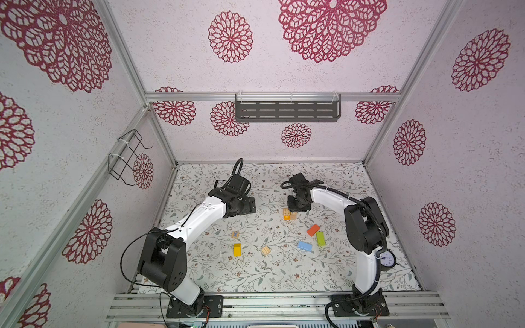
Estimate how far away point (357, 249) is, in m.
0.566
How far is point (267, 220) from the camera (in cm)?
98.8
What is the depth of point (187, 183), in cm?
114.0
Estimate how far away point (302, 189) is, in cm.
75.2
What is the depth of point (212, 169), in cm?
120.8
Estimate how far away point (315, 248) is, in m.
0.902
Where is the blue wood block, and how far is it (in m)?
(302, 245), 0.902 m
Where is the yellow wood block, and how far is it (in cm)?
(237, 248), 88.4 cm
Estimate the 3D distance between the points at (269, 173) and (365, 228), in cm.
71.0
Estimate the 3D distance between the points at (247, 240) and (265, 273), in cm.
16.6
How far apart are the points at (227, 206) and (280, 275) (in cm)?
41.8
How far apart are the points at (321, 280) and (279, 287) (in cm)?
17.0
